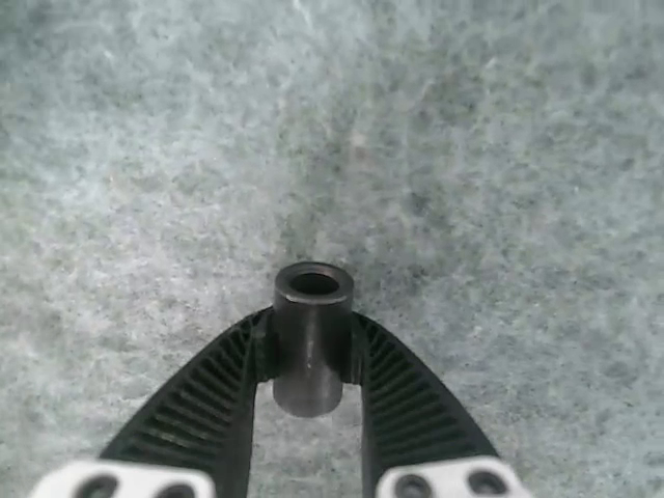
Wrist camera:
The true length of the dark sleeve, not its pixel size, is 3.9 cm.
From the image, the width of the dark sleeve is estimated at 2.1 cm.
Relative to the camera, the dark sleeve sits at a depth of 10.6 cm.
